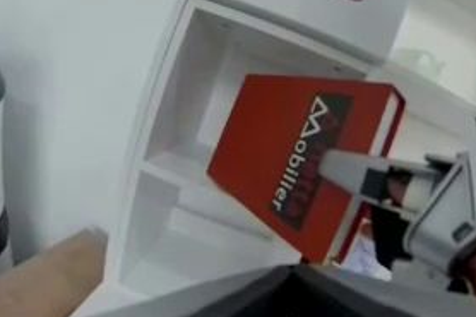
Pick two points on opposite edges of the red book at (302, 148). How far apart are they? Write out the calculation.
Actual size ≈ 16.8 cm
Edges: (270, 228), (331, 77)
Apparent size = √((331 - 270)² + (228 - 77)²) = 163 px
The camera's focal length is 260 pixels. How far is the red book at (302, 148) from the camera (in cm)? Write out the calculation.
Depth = focal length × actual size / apparent size = 260 × 16.8 / 163 = 26.8 cm
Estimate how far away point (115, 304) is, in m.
0.355
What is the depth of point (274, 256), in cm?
61.5
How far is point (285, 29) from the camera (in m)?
0.332
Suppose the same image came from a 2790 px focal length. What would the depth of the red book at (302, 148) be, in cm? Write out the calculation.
Depth = focal length × actual size / apparent size = 2790 × 16.8 / 163 = 287.6 cm
